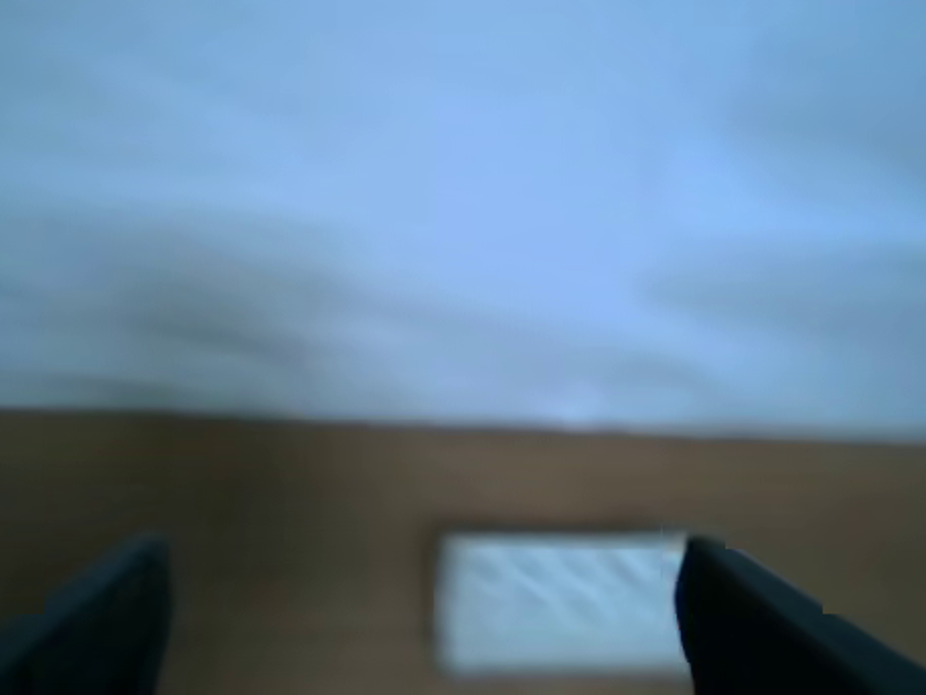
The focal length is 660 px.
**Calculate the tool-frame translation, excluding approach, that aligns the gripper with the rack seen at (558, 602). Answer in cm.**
It's 7.4 centimeters to the right and 23.7 centimeters down in the gripper's frame.

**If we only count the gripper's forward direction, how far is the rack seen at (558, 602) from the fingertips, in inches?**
The rack seen at (558, 602) is 8.0 inches ahead.

